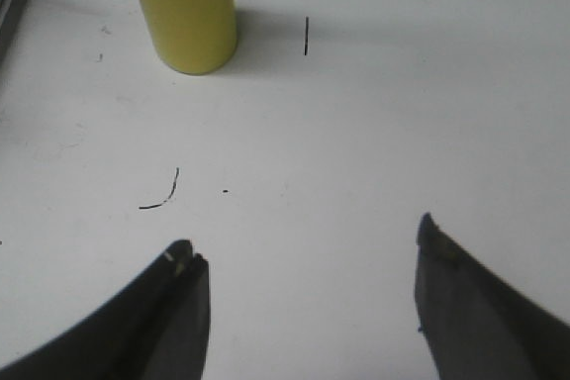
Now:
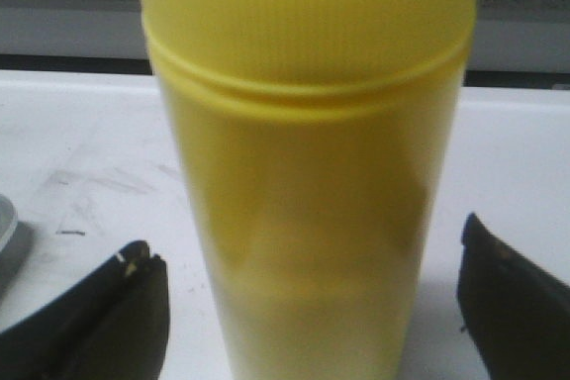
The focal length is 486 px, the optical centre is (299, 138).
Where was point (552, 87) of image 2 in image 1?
out of view
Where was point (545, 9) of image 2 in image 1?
out of view
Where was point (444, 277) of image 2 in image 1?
[269, 11]
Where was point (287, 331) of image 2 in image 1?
[170, 12]
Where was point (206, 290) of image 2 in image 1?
[138, 14]
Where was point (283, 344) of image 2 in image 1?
[170, 20]
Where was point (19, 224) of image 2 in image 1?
out of view
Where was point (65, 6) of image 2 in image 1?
out of view
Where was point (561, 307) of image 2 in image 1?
on the gripper
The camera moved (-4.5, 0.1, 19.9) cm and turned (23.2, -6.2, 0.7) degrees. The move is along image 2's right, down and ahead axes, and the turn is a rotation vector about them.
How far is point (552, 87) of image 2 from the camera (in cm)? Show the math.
Match in image 1: out of view, so can't triangulate
Estimated depth: about 33.0 cm
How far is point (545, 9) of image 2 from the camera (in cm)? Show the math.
Match in image 1: out of view, so can't triangulate
Estimated depth: about 28.0 cm
